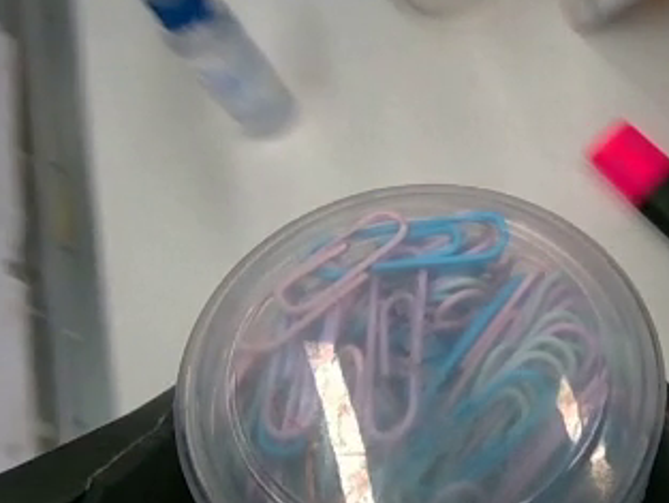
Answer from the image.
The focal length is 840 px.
Along the camera's viewing axis, the surface at [539, 97] is 409 millimetres out.
Along the camera's viewing axis, the surface at [52, 131] is 518 millimetres out.
Along the camera's viewing axis, the surface at [601, 360] is 93 millimetres out.
